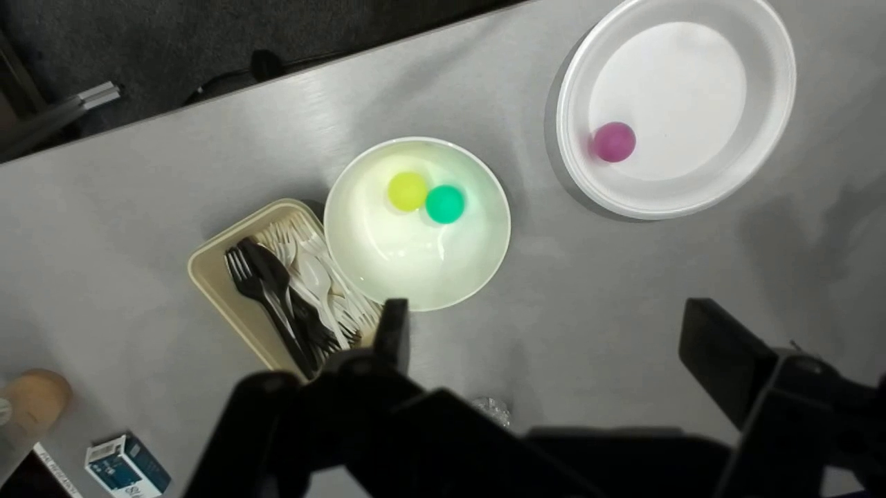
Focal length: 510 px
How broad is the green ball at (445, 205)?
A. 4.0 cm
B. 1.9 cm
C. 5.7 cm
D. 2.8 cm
A.
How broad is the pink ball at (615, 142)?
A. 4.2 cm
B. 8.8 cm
A.
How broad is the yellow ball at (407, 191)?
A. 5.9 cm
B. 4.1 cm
B.
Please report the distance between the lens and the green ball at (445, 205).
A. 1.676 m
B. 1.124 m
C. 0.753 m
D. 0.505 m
D.
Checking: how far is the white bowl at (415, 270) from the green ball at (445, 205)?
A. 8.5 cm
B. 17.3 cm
A.
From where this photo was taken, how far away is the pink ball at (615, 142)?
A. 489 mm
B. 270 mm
A.
